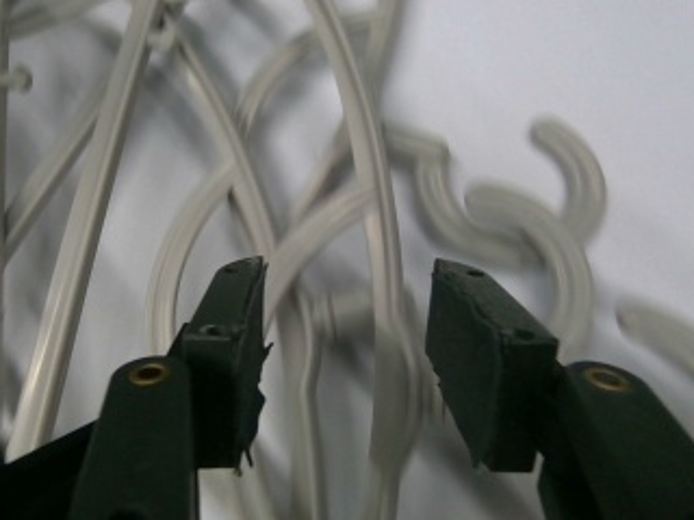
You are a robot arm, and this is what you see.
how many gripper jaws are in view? two
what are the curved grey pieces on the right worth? Can't tell their price from a photo.
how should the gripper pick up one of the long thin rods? pinch it gently, lift slowly to avoid tangling
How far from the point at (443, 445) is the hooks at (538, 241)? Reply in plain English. Roughly 7.3 cm.
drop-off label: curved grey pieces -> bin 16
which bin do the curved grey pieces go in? They go in bin 16.
